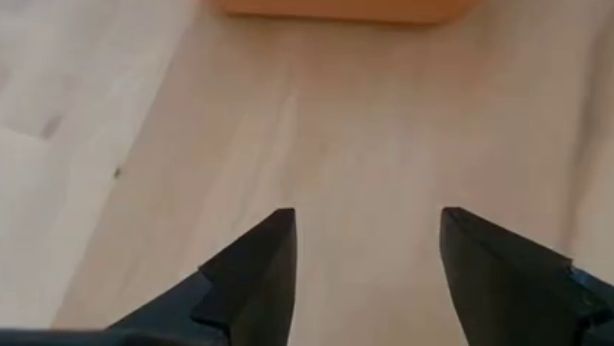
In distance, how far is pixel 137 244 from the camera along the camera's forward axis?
0.21m

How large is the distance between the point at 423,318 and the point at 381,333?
0.02m

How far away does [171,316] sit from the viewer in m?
0.06

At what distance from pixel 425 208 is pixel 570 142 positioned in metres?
0.06

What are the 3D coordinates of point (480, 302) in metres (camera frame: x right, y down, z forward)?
(0.031, 0.023, 0.085)

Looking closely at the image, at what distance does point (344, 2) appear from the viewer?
0.623 ft

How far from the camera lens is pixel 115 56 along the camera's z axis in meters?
0.25

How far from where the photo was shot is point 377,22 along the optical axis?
0.22m

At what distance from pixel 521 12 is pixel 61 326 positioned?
242mm

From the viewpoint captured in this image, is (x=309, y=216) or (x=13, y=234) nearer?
(x=309, y=216)

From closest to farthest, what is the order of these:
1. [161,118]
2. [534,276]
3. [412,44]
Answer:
[534,276], [412,44], [161,118]

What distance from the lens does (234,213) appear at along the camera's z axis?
20.5cm

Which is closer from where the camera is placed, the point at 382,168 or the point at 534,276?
the point at 534,276

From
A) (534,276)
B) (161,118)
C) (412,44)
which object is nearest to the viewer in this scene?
(534,276)

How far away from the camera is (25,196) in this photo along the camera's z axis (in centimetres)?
23.5

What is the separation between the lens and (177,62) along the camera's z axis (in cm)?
23.8

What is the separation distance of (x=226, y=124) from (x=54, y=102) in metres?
0.10

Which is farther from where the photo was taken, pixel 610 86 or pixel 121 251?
pixel 121 251

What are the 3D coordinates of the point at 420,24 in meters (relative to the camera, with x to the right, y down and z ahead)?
(0.051, -0.066, 0.206)

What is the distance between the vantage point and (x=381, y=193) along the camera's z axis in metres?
0.19

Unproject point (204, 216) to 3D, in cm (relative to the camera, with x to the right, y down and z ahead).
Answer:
(-4.4, 1.9, 20.8)

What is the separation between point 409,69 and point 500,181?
63 mm

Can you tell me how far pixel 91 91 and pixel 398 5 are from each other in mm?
161
